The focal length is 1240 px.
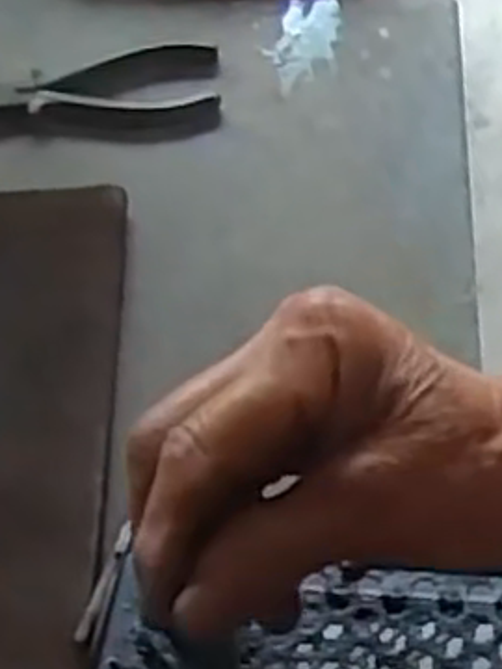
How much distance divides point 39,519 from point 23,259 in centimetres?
12.7

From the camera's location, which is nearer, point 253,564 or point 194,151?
point 253,564

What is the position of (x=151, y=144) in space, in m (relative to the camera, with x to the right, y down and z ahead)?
(-0.049, -0.095, 0.621)

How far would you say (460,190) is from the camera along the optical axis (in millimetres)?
577

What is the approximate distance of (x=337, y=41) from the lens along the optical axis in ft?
2.100

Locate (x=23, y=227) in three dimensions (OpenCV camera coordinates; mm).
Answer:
(-104, -49, 582)

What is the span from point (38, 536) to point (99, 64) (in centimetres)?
27.0

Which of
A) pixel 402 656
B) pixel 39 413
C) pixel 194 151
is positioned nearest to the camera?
pixel 402 656

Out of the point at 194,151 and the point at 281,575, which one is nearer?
the point at 281,575

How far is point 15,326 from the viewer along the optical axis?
1.814 feet

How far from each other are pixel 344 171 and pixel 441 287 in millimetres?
86

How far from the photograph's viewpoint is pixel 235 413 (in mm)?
291

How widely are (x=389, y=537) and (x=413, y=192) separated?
0.317m

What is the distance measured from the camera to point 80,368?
0.545 m

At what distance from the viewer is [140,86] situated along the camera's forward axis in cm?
64.1

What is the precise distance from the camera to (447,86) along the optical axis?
61.5cm

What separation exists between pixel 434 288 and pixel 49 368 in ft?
0.568

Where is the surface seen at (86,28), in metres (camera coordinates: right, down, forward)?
(-0.088, -0.164, 0.674)

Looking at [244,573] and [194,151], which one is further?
[194,151]

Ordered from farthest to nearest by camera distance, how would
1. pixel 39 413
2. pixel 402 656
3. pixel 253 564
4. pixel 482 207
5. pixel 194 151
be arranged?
pixel 482 207 → pixel 194 151 → pixel 39 413 → pixel 402 656 → pixel 253 564

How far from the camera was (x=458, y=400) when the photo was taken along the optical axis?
29.5 cm

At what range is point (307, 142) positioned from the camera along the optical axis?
61.4cm

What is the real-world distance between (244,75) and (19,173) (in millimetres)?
124
